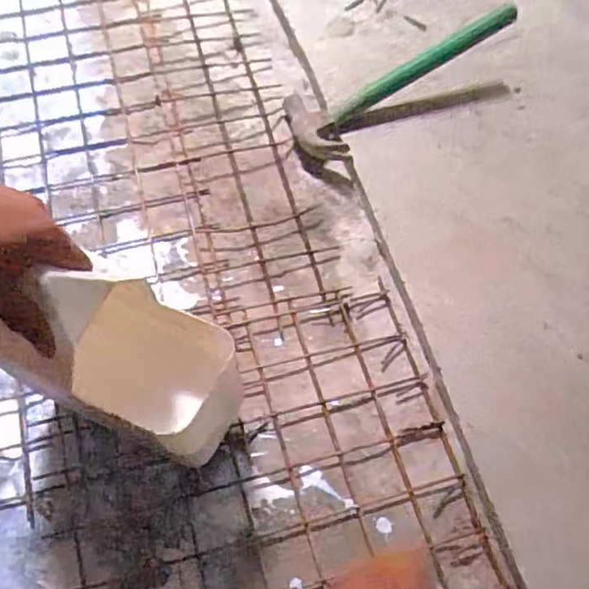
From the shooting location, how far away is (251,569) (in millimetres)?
525

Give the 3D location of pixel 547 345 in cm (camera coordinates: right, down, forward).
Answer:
(28.2, 5.8, 63.2)

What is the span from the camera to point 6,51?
0.887m

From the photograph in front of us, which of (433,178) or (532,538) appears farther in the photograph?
(433,178)

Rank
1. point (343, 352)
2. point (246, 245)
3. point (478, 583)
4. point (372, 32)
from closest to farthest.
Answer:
1. point (478, 583)
2. point (343, 352)
3. point (246, 245)
4. point (372, 32)

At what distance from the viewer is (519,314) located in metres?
0.650

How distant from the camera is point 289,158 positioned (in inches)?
30.66

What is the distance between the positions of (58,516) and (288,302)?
33.0cm

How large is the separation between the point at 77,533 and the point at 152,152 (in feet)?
1.580

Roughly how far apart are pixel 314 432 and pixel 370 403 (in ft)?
0.231

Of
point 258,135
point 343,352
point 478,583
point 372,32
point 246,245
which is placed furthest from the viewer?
point 372,32

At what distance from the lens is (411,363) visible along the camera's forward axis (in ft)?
2.077

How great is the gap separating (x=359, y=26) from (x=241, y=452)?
0.652 metres

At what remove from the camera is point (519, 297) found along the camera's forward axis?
66.4cm

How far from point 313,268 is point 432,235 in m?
0.152

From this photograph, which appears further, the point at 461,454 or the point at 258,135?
the point at 258,135

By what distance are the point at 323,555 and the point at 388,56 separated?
685 millimetres

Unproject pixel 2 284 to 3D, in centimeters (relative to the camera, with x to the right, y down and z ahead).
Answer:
(-17.3, -0.5, 34.7)

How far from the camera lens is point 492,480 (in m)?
0.563

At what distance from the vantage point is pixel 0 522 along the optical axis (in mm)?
551

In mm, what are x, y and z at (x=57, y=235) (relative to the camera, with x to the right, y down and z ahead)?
(-146, -35, 366)

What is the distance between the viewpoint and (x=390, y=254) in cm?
69.3

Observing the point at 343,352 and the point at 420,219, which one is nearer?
the point at 343,352
